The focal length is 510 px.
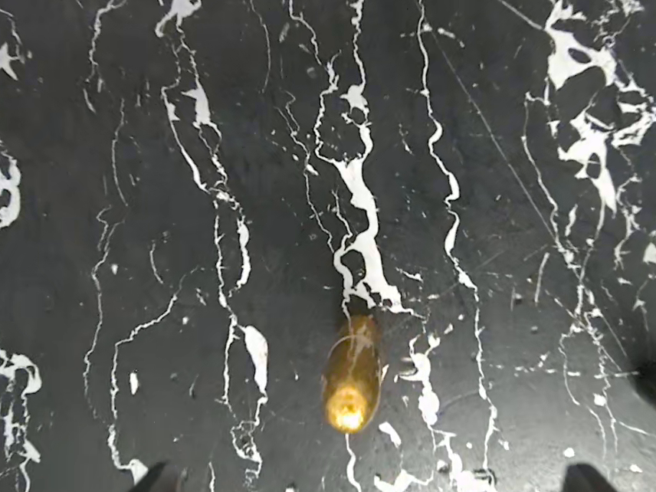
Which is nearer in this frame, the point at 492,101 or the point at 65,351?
the point at 492,101

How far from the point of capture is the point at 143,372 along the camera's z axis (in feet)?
0.76

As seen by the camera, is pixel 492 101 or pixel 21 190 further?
pixel 21 190

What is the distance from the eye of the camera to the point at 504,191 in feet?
0.68

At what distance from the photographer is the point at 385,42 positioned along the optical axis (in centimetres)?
20.6

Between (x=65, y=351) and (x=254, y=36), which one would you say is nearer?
(x=254, y=36)

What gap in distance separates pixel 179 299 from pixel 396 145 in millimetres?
110

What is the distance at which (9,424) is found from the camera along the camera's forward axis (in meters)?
0.24

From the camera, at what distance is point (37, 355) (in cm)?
23.7

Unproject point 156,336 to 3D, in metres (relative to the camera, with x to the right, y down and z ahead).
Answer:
(-0.071, 0.034, 0.230)

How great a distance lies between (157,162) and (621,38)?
0.20m

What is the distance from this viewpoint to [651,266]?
0.20 metres

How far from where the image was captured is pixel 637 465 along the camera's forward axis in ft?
0.69

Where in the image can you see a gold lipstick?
(351, 375)

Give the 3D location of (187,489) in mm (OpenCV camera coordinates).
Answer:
(-58, 96, 235)

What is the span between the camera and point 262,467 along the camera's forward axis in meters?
0.23

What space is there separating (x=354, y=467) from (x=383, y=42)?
168 mm

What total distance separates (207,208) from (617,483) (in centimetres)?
20.4
